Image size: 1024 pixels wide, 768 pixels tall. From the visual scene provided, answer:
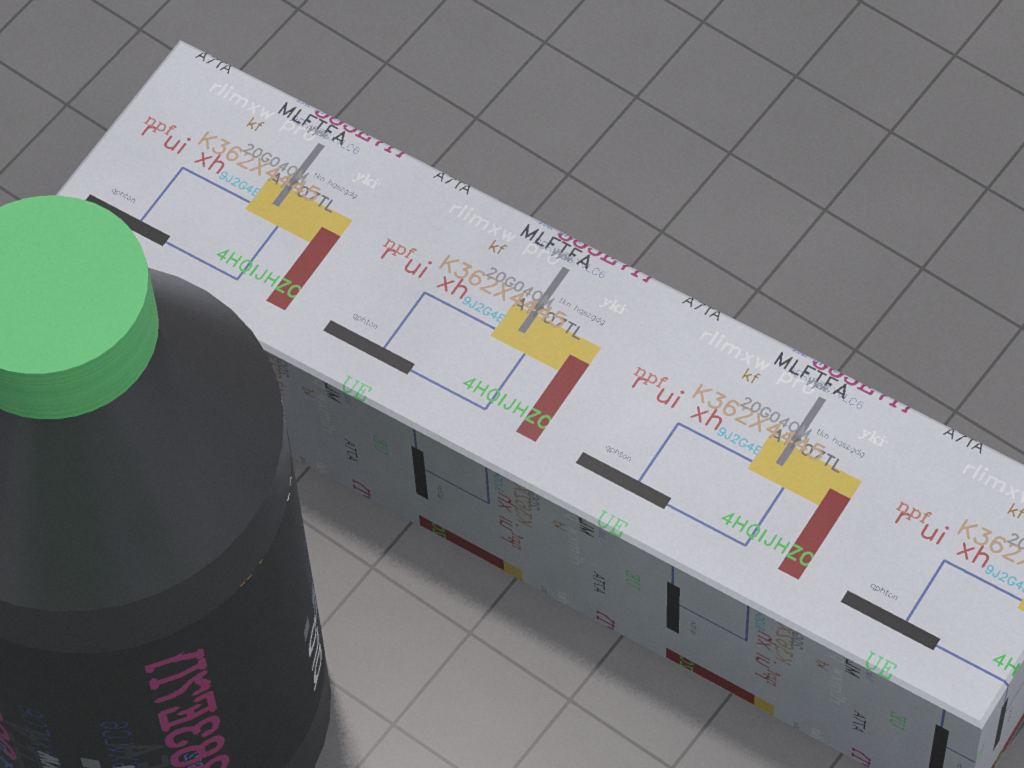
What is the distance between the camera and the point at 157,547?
537 mm

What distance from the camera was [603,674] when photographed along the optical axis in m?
0.640

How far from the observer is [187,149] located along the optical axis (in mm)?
652

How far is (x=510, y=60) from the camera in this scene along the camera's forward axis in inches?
27.83

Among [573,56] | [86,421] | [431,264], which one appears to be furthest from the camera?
[573,56]

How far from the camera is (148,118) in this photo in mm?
656

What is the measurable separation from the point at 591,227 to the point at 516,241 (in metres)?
0.049

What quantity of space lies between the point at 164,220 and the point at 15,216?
0.123 meters

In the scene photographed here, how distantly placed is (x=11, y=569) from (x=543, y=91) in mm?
203

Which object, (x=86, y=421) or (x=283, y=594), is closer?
(x=86, y=421)

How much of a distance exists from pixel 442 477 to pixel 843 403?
0.233 ft

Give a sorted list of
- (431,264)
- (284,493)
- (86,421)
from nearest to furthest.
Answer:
1. (86,421)
2. (284,493)
3. (431,264)

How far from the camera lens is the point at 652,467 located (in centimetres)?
61.7

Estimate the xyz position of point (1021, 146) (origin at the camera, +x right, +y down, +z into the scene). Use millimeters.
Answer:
(98, -46, 693)

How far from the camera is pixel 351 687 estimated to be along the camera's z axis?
0.640 metres

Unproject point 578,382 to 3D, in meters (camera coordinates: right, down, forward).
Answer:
(0.012, 0.000, 0.625)

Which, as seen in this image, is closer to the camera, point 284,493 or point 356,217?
point 284,493

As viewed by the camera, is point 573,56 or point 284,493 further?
point 573,56

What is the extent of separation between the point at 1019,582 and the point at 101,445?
16.5cm

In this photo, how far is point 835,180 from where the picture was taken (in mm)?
691

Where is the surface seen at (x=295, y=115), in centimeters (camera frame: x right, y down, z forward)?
(-3.9, -4.9, 65.5)

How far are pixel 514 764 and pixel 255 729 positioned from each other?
5.7 cm

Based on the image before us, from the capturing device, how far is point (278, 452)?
55.1cm
